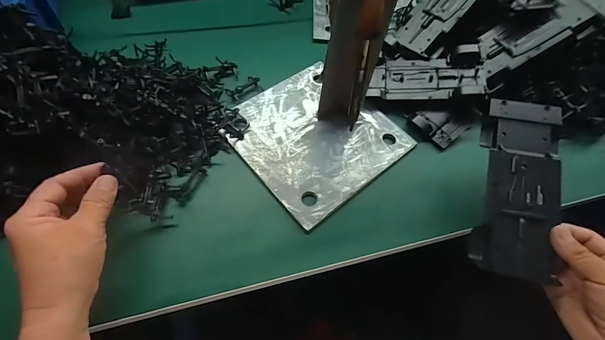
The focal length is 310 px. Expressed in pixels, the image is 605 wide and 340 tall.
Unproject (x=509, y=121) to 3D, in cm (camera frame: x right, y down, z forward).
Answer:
(23.3, -5.4, 35.4)

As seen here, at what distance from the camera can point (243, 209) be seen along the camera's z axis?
0.36 m

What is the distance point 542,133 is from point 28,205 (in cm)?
49.4

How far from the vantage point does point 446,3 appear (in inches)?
18.15

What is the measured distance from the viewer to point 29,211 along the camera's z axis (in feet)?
0.79

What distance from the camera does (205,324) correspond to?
1.826ft

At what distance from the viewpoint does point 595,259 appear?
0.908 feet

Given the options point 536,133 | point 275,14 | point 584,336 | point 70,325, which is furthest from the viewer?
point 275,14

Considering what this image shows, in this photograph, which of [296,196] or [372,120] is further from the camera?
[372,120]

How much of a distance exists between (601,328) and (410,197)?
19.9cm

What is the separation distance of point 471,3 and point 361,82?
0.866 feet

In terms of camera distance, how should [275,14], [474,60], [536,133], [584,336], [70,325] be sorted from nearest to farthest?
[70,325] < [584,336] < [536,133] < [474,60] < [275,14]

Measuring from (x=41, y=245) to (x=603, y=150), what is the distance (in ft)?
2.26

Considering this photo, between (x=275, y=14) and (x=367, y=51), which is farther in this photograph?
(x=275, y=14)

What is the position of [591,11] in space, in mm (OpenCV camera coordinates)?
(382, -210, 414)

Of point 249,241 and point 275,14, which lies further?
point 275,14

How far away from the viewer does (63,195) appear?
268mm

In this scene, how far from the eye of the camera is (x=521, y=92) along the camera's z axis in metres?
0.44

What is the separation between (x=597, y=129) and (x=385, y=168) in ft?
1.10

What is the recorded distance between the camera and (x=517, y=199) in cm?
32.0

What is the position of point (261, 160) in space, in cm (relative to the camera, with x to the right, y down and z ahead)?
(-5.0, -1.1, 38.8)

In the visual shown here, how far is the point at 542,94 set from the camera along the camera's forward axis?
0.46 meters

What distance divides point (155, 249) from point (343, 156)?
23.9 centimetres
